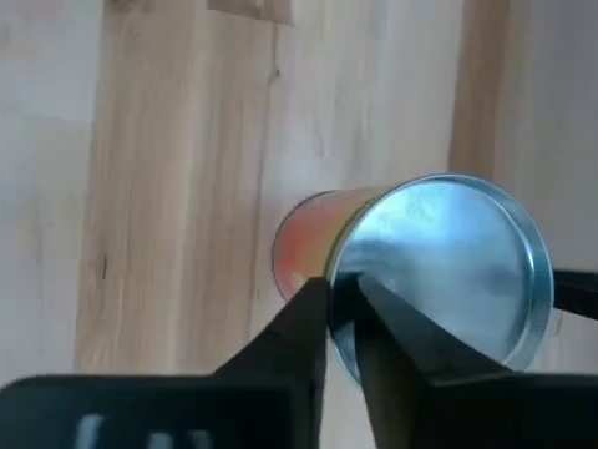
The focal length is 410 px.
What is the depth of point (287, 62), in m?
0.179
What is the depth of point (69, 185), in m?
0.163
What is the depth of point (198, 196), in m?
0.174
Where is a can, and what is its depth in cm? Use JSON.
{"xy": [435, 232], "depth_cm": 11.9}
